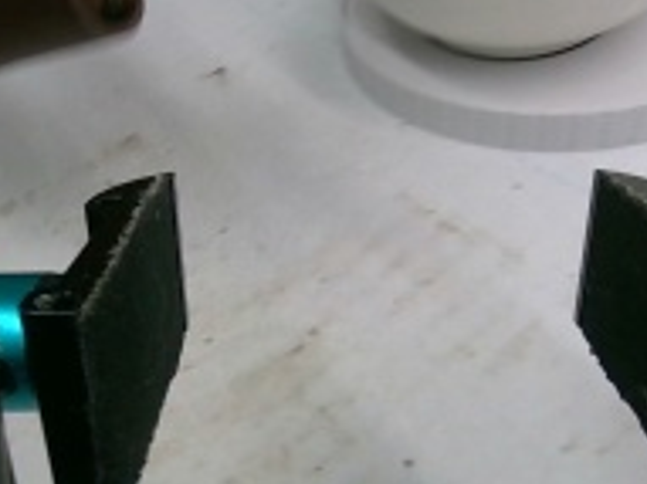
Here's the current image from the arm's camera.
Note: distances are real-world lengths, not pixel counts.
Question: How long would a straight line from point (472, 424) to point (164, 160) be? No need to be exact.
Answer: Approximately 0.15 m

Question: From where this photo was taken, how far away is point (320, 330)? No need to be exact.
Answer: Approximately 0.21 m

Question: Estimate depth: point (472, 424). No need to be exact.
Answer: Approximately 0.18 m

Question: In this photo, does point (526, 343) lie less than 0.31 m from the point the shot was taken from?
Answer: Yes

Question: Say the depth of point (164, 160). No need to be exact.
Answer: Approximately 0.27 m

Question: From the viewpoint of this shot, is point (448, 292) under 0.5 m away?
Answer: Yes

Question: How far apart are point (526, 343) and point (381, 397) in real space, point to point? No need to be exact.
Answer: Approximately 0.04 m

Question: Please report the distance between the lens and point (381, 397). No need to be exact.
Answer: Approximately 0.19 m

